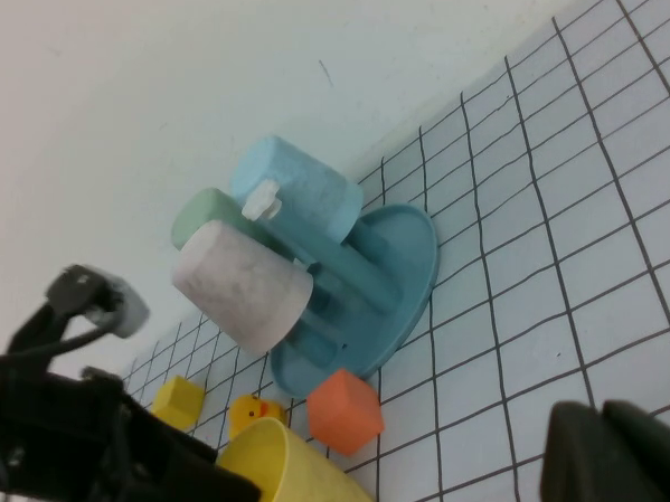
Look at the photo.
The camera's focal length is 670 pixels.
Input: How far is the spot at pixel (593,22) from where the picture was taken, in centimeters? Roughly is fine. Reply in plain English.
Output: The spot at pixel (593,22) sits 48 centimeters from the camera.
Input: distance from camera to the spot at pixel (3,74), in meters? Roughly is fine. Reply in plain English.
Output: The z-distance from the camera to the spot at pixel (3,74) is 0.57 meters.
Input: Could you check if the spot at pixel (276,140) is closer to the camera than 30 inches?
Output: yes
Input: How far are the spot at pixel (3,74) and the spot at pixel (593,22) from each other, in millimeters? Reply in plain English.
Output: The spot at pixel (593,22) lies at a distance from the spot at pixel (3,74) of about 463 millimeters.
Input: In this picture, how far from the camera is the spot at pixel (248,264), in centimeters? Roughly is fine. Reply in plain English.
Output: The depth of the spot at pixel (248,264) is 44 centimeters.
